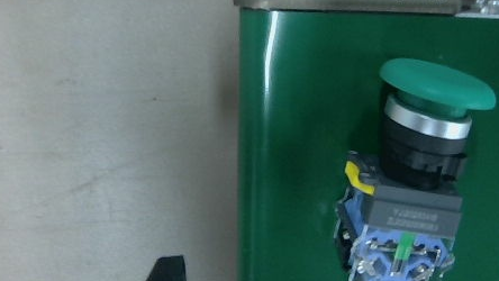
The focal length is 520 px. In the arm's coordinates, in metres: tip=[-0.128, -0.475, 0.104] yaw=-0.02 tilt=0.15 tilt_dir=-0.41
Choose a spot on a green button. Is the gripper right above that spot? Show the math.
Green button: pixel (437, 90)
Spot straight below the gripper: (317, 208)
Offset right in the picture ≈ 0.040 m
Offset up in the picture ≈ 0.049 m
Picture right, in the arm's axes = (cos(yaw), sin(yaw)) = (cos(-0.02), sin(-0.02)) = (1.000, -0.020)
Picture up, in the arm's axes = (-sin(yaw), cos(yaw)) = (0.020, 1.000)
Move = offset right × picture right + offset up × picture up = 0.040 × (1.000, -0.020) + 0.049 × (0.020, 1.000) = (0.041, 0.048) m
Target = tip + move = (-0.128, -0.475) + (0.041, 0.048) = (-0.087, -0.427) m
Distance to move = √(0.041² + 0.048²) = 0.063 m
Lined up (within 0.02 m)? 0.063 ≥ 0.02, so no
